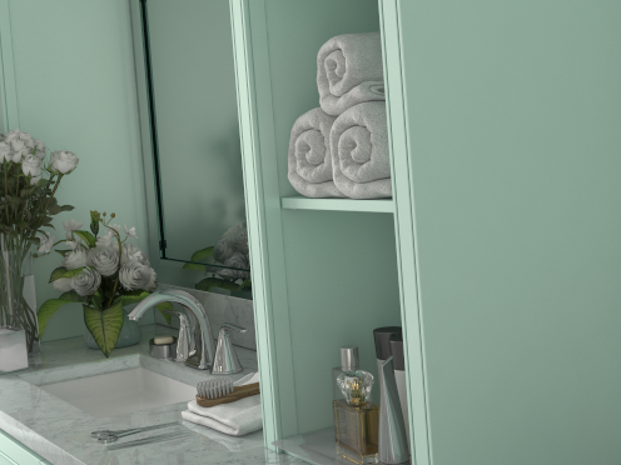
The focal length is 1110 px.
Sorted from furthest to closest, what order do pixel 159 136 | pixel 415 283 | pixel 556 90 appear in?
1. pixel 159 136
2. pixel 556 90
3. pixel 415 283

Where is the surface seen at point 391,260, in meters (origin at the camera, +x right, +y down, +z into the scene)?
(0.15, 0.05, 2.10)

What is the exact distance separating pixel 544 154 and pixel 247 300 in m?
1.38

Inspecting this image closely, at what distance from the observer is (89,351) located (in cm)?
308

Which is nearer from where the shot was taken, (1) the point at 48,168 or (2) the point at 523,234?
(2) the point at 523,234

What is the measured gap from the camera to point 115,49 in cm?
337

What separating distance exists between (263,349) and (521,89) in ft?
2.19

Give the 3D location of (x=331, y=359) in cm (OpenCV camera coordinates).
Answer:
(4, 23, 204)

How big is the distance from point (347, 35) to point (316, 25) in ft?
0.71

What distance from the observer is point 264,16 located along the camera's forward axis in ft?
6.35

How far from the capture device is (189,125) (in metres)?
3.14

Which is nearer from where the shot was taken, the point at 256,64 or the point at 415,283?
the point at 415,283

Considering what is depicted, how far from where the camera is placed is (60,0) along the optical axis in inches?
129

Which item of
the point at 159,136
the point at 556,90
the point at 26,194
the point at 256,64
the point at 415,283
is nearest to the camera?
the point at 415,283

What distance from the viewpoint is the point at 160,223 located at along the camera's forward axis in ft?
11.1

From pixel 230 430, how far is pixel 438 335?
0.66 meters

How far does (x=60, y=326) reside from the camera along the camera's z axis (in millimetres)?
3311

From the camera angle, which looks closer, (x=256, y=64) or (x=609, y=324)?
(x=609, y=324)

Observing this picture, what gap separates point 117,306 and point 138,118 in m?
0.69

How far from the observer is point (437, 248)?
5.22 ft

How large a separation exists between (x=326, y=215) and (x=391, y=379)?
15.0 inches

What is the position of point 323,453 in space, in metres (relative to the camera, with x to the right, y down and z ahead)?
(0.02, 0.37, 1.90)

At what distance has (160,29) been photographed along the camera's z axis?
10.6ft
